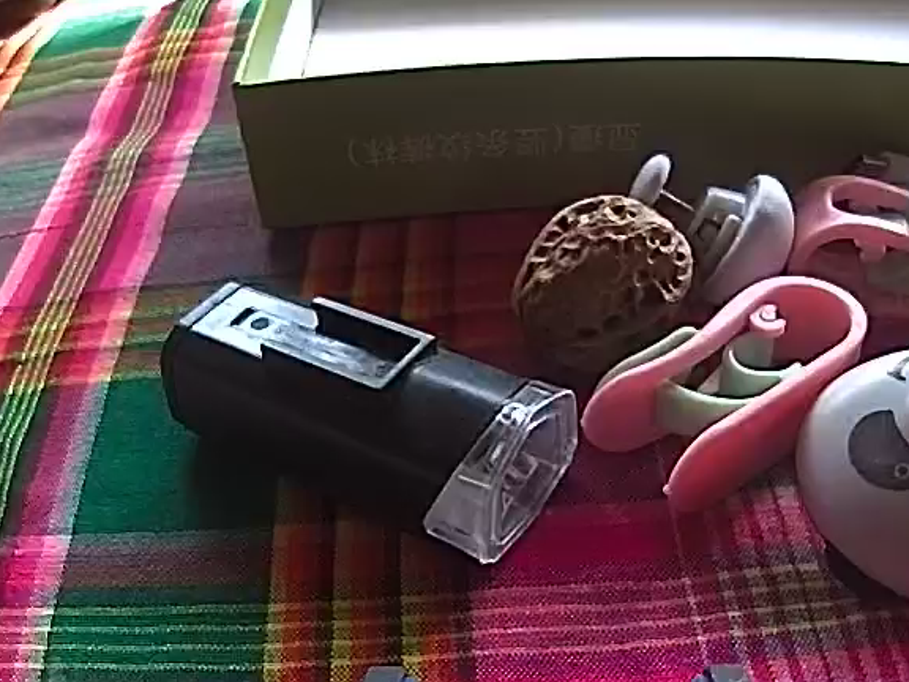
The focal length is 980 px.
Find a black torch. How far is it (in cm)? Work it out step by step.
Pixel: (365, 414)
Opposite edges: (331, 481), (404, 323)
Span in pixels = √((404 - 331)² + (481 - 323)²) = 174 px
Actual span ≈ 2.6 cm
Depth = focal length × actual span / span in pixels = 980 × 2.6 / 174 = 14.6 cm
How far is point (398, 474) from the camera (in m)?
0.137
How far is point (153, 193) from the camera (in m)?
0.214
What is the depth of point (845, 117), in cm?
19.0
